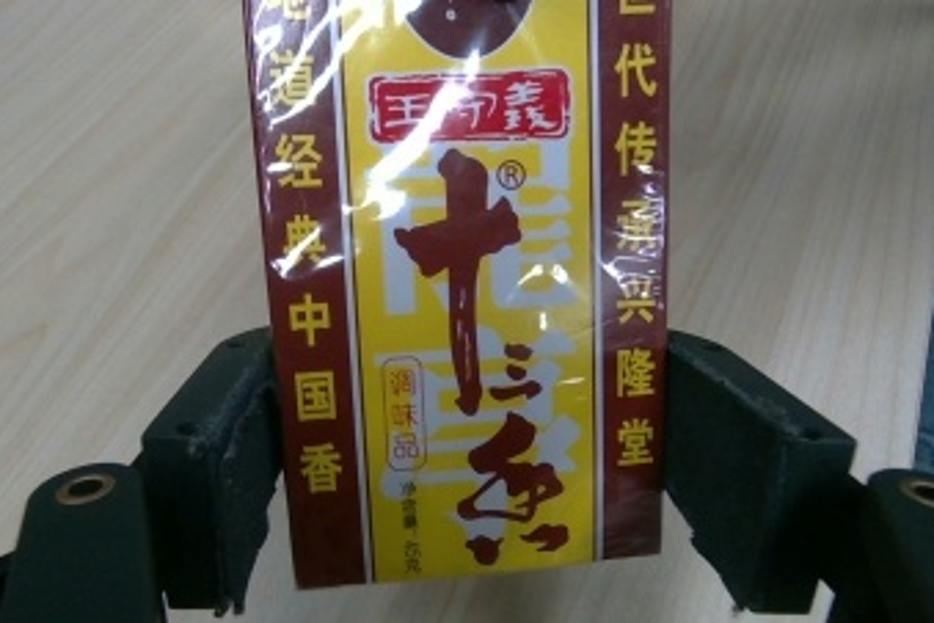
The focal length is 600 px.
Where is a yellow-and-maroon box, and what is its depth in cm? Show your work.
Location: (458, 117)
Opposite edges: (271, 293), (665, 293)
Span in pixels = 665 - 271 = 394 px
Real span ≈ 5.3 cm
Depth = focal length · real span / span in pixels = 600 · 5.3 / 394 = 8.1 cm
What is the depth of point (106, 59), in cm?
26.2
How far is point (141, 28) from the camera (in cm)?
27.1
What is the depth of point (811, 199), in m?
0.179
